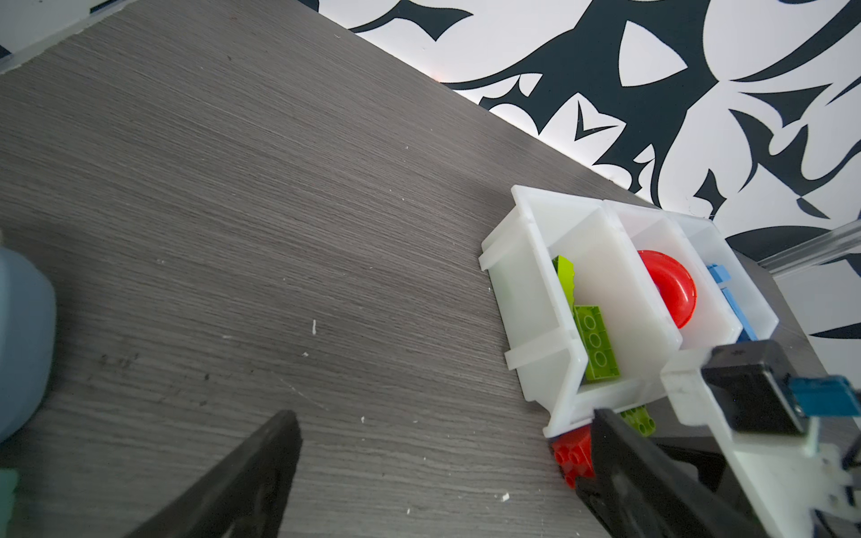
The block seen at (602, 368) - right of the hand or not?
yes

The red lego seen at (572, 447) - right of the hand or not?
yes

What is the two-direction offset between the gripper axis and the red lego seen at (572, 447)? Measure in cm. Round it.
right by 10, down by 14

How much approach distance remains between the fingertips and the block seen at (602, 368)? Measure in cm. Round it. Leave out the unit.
14

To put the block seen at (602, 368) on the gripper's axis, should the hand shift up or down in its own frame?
down

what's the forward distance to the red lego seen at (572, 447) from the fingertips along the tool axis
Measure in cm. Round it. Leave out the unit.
8

